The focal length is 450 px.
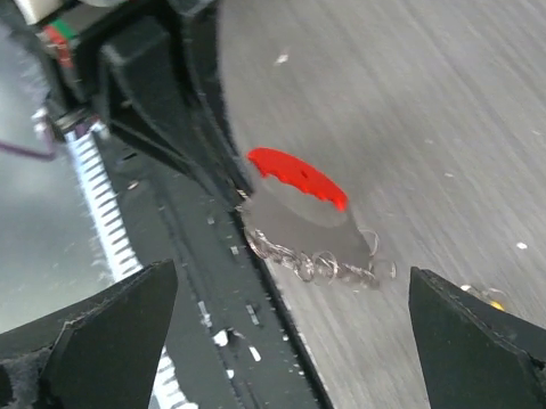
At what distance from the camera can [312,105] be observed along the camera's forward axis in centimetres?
42.1

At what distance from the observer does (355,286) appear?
36.2cm

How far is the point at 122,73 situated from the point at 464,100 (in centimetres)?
31.1

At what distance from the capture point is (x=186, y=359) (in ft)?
1.268

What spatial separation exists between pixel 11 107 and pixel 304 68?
343mm

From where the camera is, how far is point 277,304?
1.252 ft

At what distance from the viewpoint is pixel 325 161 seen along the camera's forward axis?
0.402 metres

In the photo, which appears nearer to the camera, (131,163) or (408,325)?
(408,325)

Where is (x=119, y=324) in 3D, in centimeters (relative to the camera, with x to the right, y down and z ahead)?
(-3.5, 2.8, 10.4)

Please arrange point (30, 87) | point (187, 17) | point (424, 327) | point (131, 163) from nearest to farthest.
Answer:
1. point (424, 327)
2. point (187, 17)
3. point (131, 163)
4. point (30, 87)

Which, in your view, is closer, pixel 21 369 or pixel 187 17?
pixel 21 369

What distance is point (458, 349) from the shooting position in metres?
0.099

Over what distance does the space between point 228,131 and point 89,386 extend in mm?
152

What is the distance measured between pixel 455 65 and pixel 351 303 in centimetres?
22.9

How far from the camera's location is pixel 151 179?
446mm

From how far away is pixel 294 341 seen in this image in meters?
0.370

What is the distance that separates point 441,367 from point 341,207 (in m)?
0.261

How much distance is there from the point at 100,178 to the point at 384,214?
0.286 meters

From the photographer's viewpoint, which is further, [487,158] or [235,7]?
[235,7]

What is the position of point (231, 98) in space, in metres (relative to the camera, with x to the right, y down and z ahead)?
(-0.040, -0.104, 0.448)

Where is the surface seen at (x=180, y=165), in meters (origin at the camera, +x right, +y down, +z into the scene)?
(-0.050, -0.021, 0.249)

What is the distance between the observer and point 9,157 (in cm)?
50.8

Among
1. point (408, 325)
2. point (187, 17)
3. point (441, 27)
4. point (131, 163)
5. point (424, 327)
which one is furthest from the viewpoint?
point (131, 163)
